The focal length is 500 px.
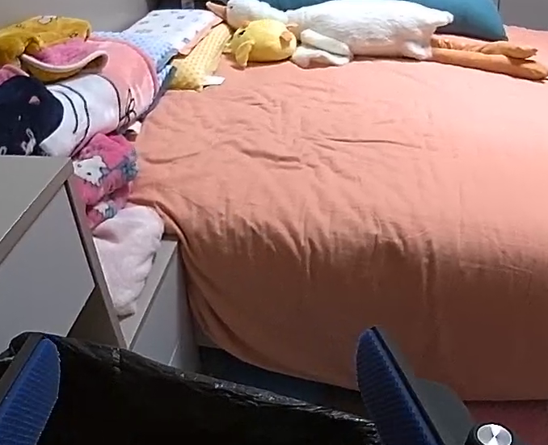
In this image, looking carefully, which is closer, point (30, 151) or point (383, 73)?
point (30, 151)

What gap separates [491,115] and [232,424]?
1124 mm

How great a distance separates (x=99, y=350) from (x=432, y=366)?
0.763 meters

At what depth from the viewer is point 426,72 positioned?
1.429 m

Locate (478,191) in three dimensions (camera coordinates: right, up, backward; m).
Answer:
(0.419, 0.060, -0.957)

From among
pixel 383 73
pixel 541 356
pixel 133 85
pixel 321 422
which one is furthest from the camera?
pixel 383 73

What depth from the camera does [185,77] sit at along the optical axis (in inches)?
53.51

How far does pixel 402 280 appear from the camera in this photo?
2.877 ft

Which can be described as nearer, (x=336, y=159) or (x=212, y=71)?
(x=336, y=159)

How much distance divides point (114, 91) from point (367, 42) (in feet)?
2.877

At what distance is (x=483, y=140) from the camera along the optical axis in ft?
3.643

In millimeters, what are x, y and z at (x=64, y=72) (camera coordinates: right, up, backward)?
(-405, 296, -880)

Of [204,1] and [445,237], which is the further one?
[204,1]

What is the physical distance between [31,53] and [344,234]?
69.4 centimetres

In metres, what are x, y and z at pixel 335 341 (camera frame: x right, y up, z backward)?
(0.122, -0.231, -0.950)

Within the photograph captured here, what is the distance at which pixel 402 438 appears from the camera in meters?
0.092

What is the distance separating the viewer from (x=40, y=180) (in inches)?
18.42

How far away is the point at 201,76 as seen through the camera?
1.385 metres

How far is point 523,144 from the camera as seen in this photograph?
3.579 ft

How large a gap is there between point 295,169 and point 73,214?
22.62 inches

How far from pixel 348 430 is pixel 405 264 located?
572 millimetres

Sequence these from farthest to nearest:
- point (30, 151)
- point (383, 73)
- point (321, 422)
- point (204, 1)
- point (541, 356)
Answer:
point (204, 1)
point (383, 73)
point (541, 356)
point (30, 151)
point (321, 422)

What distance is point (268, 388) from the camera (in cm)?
105.3
